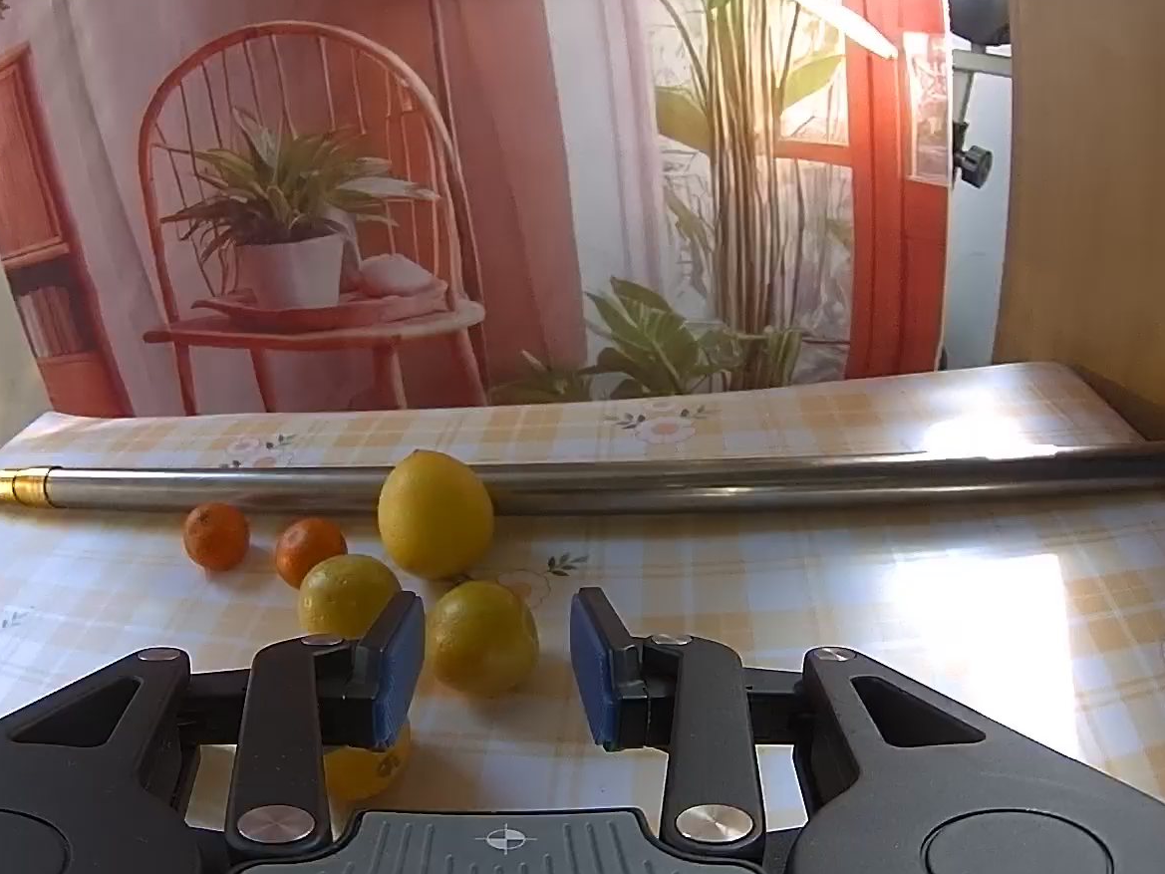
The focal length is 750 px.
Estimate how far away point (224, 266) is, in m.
0.836
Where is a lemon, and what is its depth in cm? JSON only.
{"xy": [483, 650], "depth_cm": 27.6}
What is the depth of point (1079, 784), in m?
0.051
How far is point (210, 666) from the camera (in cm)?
32.6
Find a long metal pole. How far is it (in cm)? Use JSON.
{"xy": [1076, 470], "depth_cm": 31.3}
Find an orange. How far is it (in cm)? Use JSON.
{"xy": [295, 546], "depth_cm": 35.9}
